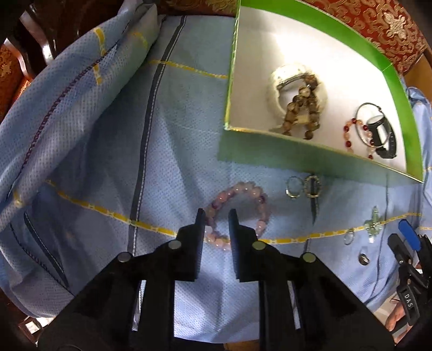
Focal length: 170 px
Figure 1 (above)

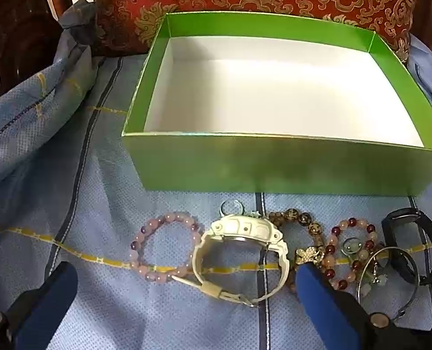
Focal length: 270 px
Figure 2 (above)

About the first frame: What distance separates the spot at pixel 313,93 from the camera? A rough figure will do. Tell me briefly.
I'd estimate 0.13 m.
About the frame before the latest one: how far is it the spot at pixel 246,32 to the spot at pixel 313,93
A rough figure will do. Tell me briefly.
I get 0.13 m.
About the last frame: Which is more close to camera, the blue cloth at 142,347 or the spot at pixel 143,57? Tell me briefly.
The blue cloth at 142,347, it seems.
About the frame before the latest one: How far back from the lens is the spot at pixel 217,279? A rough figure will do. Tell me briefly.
Estimated at 0.12 m.
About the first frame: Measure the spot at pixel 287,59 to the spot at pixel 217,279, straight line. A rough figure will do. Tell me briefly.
0.25 m
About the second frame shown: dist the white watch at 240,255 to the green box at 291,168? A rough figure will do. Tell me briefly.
They're about 0.07 m apart.
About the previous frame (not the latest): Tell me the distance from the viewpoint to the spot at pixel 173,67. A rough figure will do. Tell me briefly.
Around 0.14 m.
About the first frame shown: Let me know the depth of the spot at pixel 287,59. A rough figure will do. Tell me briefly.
Its depth is about 0.16 m.
